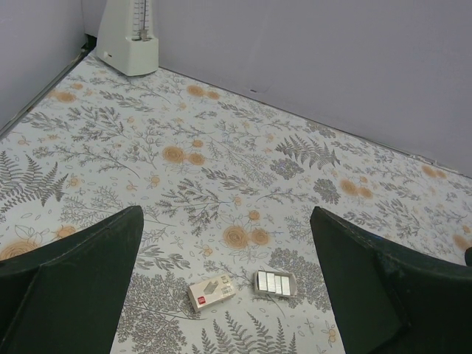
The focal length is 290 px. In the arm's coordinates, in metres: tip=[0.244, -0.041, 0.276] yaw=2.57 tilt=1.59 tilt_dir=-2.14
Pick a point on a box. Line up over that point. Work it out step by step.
Box: pixel (217, 289)
Going straight down, the gripper lands at: (158, 331)
Offset right in the picture ≈ 0.064 m
Offset up in the picture ≈ 0.051 m
Picture right, in the arm's axes = (cos(yaw), sin(yaw)) = (cos(2.57), sin(2.57)) = (-0.841, 0.541)
Picture up, in the arm's axes = (-sin(yaw), cos(yaw)) = (-0.541, -0.841)
Move = offset right × picture right + offset up × picture up = 0.064 × (-0.841, 0.541) + 0.051 × (-0.541, -0.841) = (-0.081, -0.008) m
Goal = tip + move = (0.244, -0.041) + (-0.081, -0.008) = (0.163, -0.049) m
Length of the move = √((-0.081)² + (-0.008)²) = 0.081 m
Lined up before moving (within 0.02 m)? 0.081 ≥ 0.02, so no
